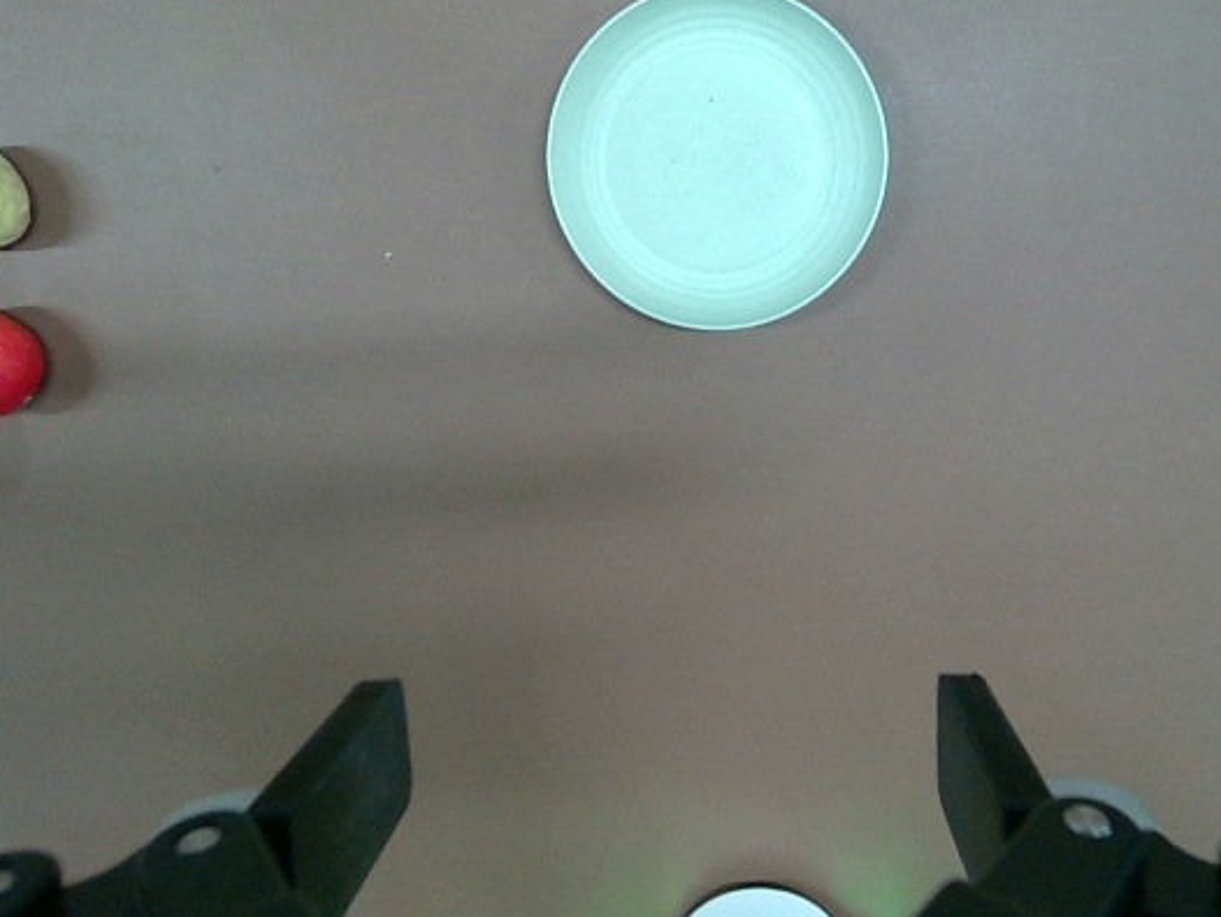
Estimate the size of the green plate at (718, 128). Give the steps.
Physical span: about 22.5 cm
Edge pixels: (595, 35), (837, 276)
Apparent span = sqrt((837 - 595)^2 + (276 - 35)^2) = 342 px
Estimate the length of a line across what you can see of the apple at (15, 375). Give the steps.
Physical span: about 6.0 cm
Edge pixels: (15, 321), (15, 409)
Apparent span = 409 - 321 = 88 px
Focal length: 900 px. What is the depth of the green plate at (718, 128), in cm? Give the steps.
Depth = focal length * physical span / apparent span = 900 * 22.5 / 342 = 59.2 cm
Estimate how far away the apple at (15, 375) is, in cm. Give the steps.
Depth = focal length * physical span / apparent span = 900 * 6.0 / 88 = 61.4 cm
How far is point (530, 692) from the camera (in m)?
0.692
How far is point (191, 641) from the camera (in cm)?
69.1
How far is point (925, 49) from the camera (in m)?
0.598
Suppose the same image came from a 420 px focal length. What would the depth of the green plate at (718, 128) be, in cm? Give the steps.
Depth = focal length * physical span / apparent span = 420 * 22.5 / 342 = 27.6 cm
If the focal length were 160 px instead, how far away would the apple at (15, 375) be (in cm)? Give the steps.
Depth = focal length * physical span / apparent span = 160 * 6.0 / 88 = 10.9 cm
